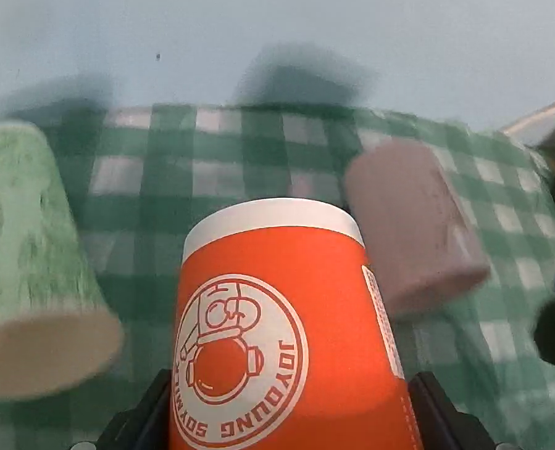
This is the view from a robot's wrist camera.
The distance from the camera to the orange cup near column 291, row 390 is 3.0 in.
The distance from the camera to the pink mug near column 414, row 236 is 7.5 in.
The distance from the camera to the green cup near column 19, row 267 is 4.6 in.
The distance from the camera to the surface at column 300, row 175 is 10.8 in.
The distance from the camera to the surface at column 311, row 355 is 3.2 in.
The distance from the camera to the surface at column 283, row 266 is 3.7 in.
